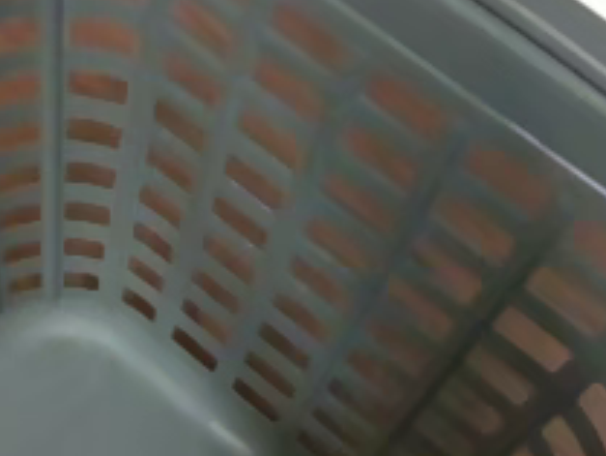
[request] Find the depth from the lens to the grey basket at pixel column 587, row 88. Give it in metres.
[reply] That's 0.197 metres.
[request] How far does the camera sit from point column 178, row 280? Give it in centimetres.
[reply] 36.2 centimetres.
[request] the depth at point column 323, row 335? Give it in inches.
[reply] I'd say 12.5 inches.
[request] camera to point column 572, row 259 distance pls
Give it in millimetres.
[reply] Roughly 225 millimetres.
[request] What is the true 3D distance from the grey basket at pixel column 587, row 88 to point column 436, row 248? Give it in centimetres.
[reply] Roughly 7.2 centimetres in a straight line.
